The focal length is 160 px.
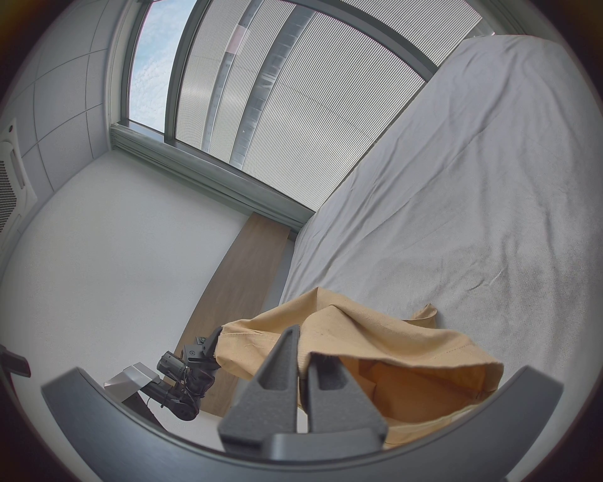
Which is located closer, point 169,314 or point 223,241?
point 169,314

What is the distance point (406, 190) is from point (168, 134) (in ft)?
6.46

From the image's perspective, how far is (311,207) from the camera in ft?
4.83

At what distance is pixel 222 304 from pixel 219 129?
4.459 feet

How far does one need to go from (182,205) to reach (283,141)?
3.372ft

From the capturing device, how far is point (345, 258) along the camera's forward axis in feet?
1.95

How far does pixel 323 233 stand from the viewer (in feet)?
3.12

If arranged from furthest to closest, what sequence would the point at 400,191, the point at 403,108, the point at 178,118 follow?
the point at 178,118, the point at 403,108, the point at 400,191

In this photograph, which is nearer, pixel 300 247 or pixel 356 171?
pixel 356 171

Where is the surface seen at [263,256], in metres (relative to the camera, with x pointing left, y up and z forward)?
(0.304, -0.117, 1.260)

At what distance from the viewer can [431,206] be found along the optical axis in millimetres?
332

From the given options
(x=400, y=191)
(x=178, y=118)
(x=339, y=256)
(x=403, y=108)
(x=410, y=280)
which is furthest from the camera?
(x=178, y=118)

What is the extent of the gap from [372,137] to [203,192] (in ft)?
5.01

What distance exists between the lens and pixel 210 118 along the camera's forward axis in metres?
1.05

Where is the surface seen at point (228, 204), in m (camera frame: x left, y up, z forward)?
(0.695, 0.353, 1.450)

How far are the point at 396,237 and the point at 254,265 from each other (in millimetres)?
1004

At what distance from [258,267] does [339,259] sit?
735 mm

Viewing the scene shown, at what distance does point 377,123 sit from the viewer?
0.89m

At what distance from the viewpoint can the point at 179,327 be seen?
30.01 inches

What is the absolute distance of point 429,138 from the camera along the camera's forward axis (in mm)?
411

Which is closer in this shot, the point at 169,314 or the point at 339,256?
the point at 339,256

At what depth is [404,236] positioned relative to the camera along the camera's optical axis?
38.1 cm

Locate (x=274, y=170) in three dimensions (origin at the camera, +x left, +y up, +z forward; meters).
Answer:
(0.231, 0.598, 1.305)
